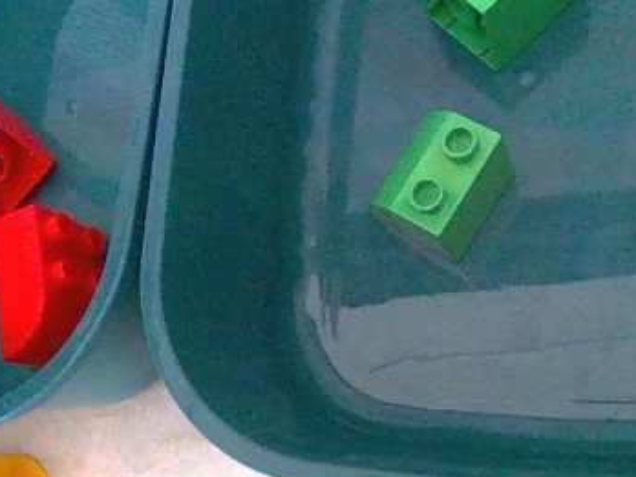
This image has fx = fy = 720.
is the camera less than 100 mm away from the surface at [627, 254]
No
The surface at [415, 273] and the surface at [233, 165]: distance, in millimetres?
62
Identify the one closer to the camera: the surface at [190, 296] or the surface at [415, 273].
surface at [190, 296]
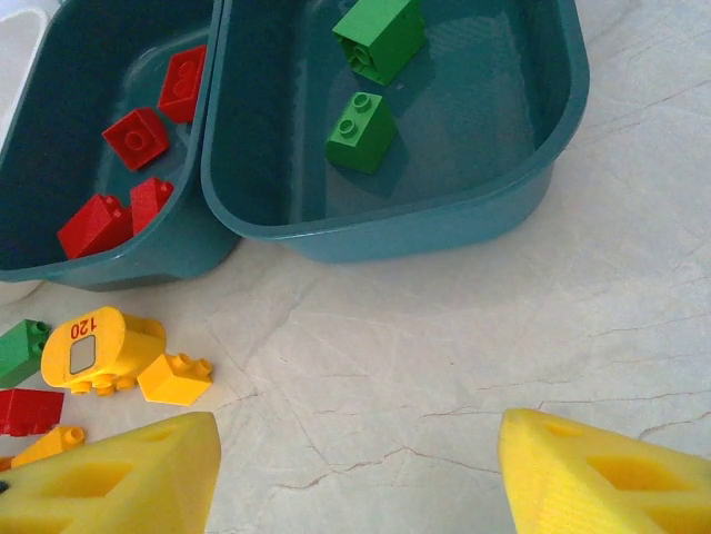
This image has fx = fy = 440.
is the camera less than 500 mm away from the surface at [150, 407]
Yes
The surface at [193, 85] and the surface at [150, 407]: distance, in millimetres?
215
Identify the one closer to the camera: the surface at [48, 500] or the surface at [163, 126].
surface at [48, 500]
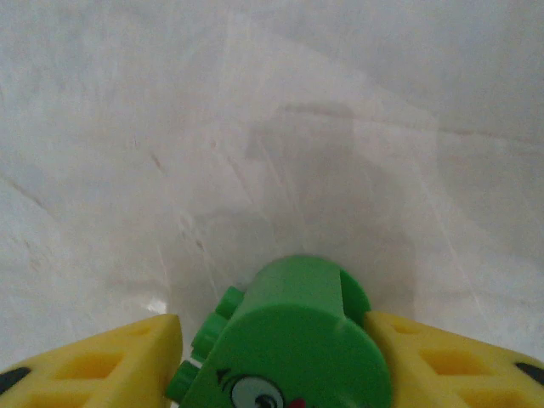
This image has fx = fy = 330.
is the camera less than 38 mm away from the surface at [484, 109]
No
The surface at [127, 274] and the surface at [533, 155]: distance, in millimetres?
121
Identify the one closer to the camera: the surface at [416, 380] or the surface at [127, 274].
surface at [416, 380]
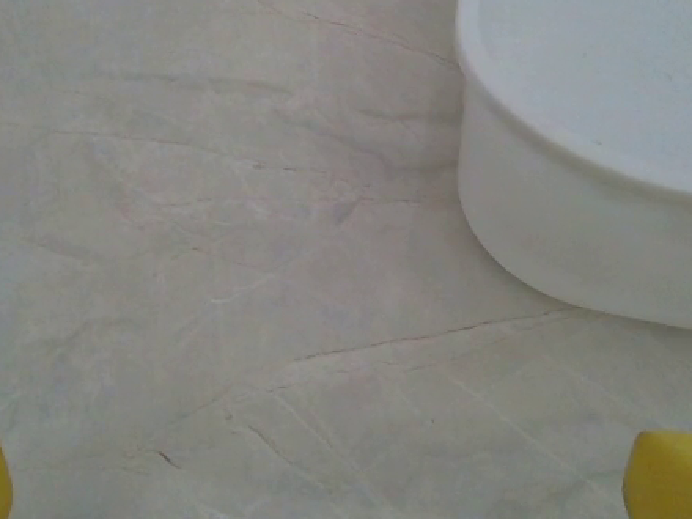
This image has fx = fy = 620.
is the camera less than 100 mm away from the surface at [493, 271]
No
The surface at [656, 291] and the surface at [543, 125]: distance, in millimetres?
52
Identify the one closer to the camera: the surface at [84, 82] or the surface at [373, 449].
surface at [373, 449]
